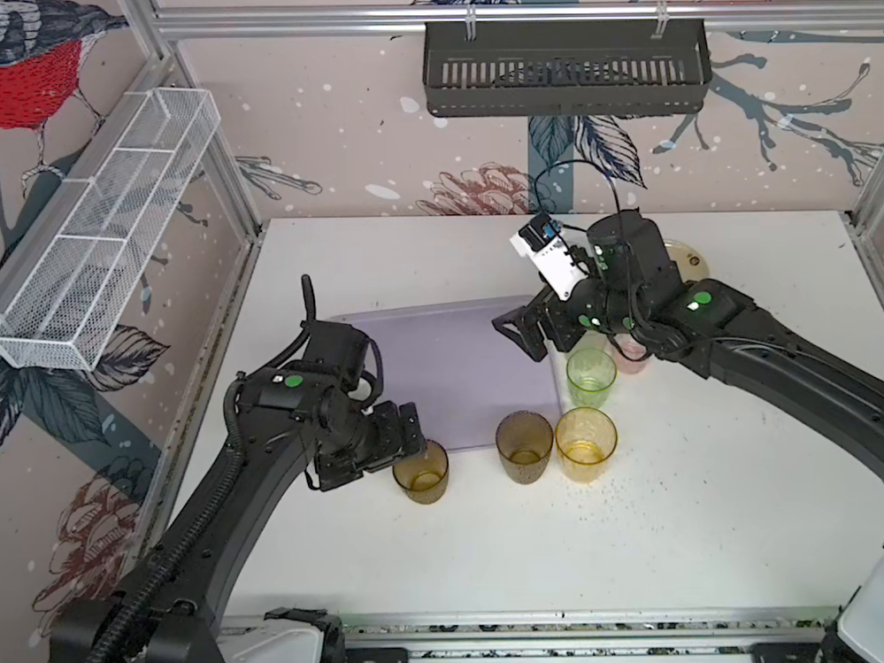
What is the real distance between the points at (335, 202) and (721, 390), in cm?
88.1
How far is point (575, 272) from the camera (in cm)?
69.8
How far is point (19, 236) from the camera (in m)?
0.715
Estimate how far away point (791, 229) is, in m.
1.216
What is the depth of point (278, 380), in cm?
58.8
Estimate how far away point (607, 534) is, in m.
0.863
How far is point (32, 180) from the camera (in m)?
0.747
